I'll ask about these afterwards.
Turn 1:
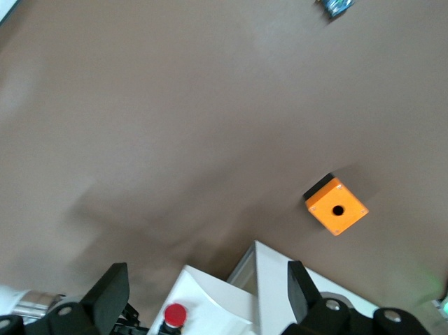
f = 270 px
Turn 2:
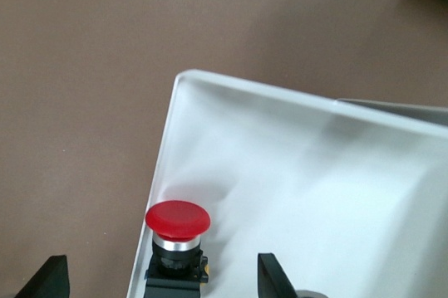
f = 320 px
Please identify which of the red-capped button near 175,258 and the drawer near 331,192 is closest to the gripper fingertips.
The red-capped button
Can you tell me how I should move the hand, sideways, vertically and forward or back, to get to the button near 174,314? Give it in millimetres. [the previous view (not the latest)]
Left 71 mm, down 208 mm, forward 251 mm
